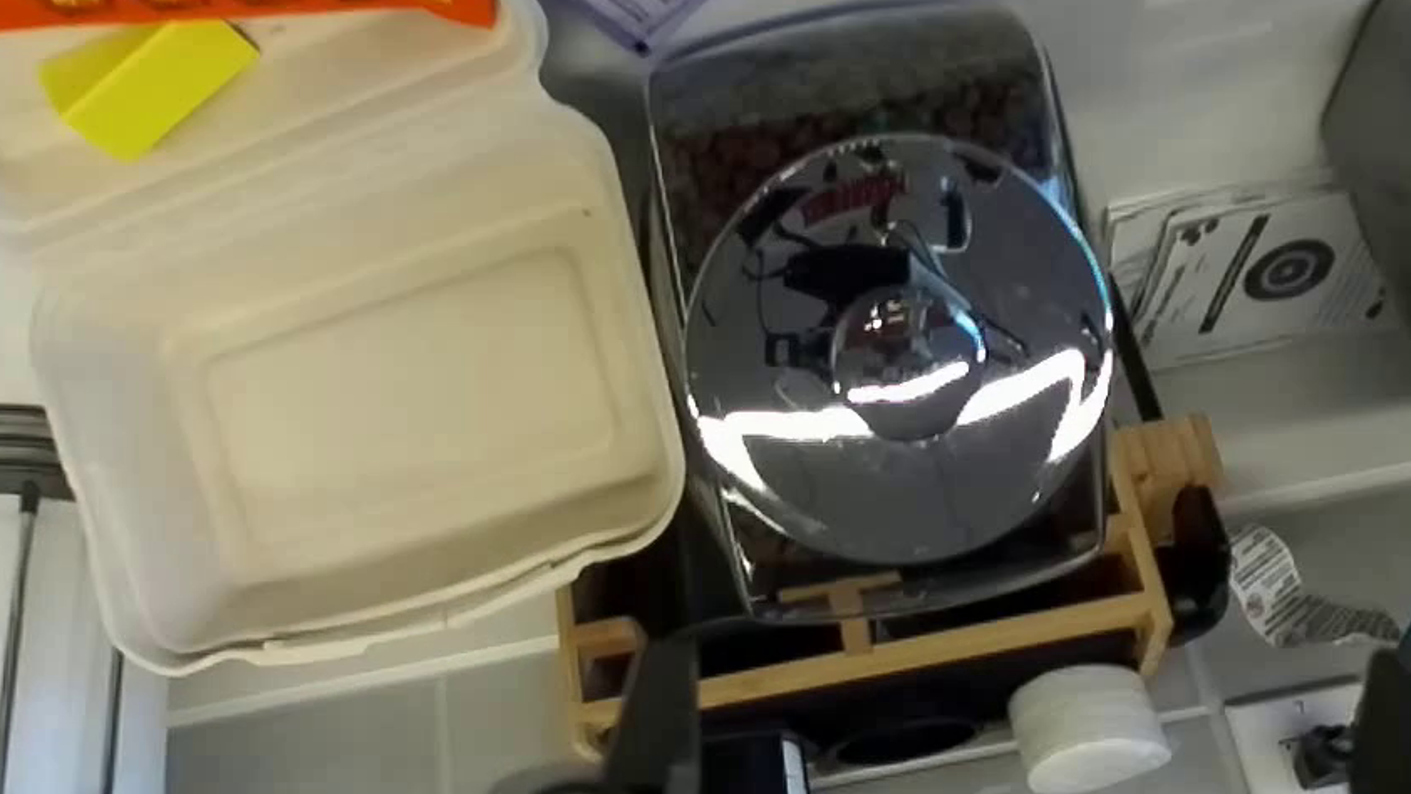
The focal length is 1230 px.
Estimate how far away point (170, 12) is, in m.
0.38
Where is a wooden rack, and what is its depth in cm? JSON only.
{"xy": [883, 664], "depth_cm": 50.9}
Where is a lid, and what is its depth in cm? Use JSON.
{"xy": [899, 355], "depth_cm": 35.8}
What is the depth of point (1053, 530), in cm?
41.4
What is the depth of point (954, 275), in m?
0.36
